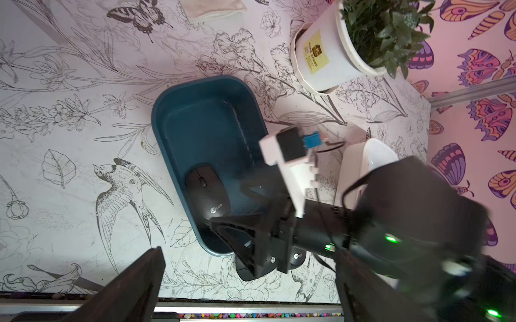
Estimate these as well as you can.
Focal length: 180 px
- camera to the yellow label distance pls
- 0.368 m.
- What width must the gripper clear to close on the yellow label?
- 0.042 m.
